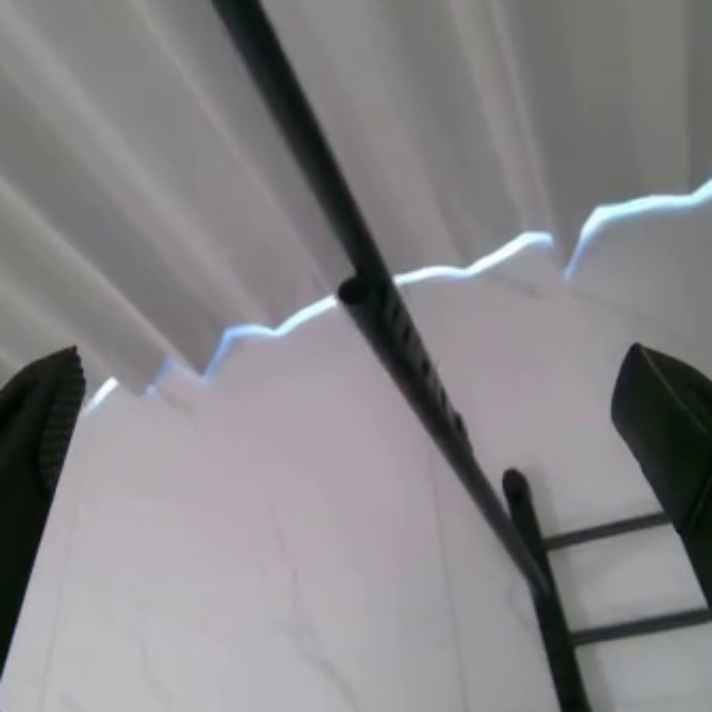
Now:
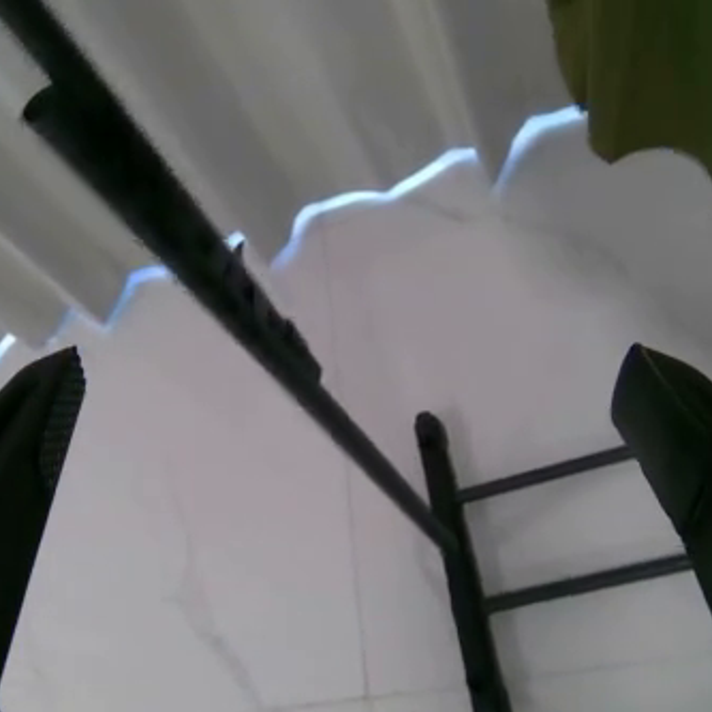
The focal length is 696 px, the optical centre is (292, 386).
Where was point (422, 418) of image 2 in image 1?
[509, 474]
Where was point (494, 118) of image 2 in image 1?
[569, 204]
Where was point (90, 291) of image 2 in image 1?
[188, 341]
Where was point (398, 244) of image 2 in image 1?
[479, 314]
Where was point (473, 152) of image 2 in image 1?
[547, 236]
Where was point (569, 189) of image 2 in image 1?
[635, 272]
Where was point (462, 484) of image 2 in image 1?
[546, 533]
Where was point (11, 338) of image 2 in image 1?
[113, 383]
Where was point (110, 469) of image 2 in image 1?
[214, 507]
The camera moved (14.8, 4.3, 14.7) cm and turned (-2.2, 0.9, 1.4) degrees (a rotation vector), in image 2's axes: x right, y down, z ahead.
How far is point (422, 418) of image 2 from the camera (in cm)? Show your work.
In image 1: (509, 474)
Lens distortion: small
With the camera's turn undone = (509, 474) rotated by (2.2, -0.9, -1.4) degrees = (498, 441)
Disparity in x = 498 − 422 = 76 px
Pixels from centre = 498 − 292 = 206 px
Depth = (focal length × move right − pixels from centre × move ahead) / disparity = (696 × 14.8 − 206 × 14.7) / 76 = (10300.8 − 3028.2) / 76 = 7272.6 / 76 = 95.7 cm
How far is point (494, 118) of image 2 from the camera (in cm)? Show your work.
In image 1: (569, 204)
Lens distortion: small
With the camera's turn undone = (569, 204) rotated by (2.2, -0.9, -1.4) degrees = (555, 170)
Disparity in x = 555 − 494 = 61 px
Pixels from centre = 555 − 292 = 263 px
Depth = (focal length × move right − pixels from centre × move ahead) / disparity = (696 × 14.8 − 263 × 14.7) / 61 = (10300.8 − 3866.1) / 61 = 6434.7 / 61 = 105.5 cm
